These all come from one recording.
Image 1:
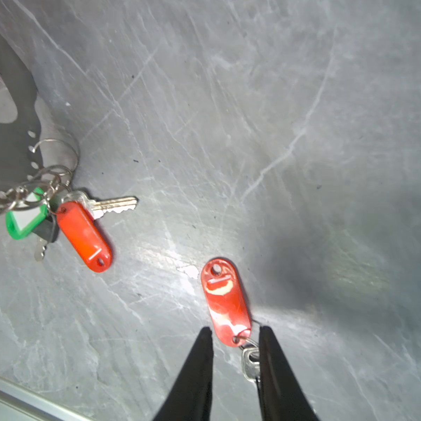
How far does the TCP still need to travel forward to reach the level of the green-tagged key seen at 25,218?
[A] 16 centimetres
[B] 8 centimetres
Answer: B
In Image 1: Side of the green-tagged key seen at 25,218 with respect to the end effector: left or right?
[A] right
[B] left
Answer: B
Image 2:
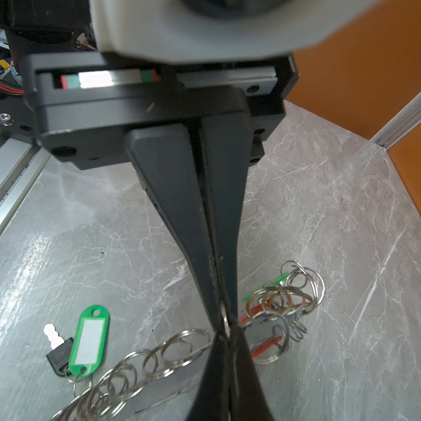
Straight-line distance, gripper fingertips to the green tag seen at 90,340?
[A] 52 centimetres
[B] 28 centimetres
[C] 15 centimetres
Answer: C
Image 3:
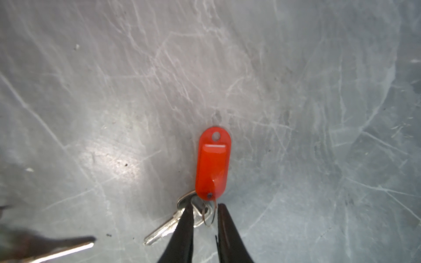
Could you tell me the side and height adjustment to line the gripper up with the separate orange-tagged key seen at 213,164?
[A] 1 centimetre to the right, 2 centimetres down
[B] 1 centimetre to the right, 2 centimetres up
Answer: B
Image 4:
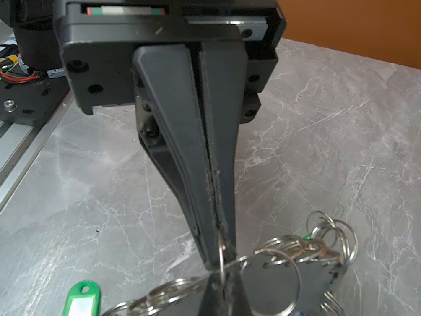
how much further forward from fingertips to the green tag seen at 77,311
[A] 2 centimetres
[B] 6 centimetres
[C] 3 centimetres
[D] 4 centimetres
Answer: B
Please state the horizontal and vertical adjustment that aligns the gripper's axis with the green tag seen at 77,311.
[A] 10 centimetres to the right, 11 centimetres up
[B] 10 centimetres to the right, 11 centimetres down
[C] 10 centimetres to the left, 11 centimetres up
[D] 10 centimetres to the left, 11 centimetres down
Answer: D
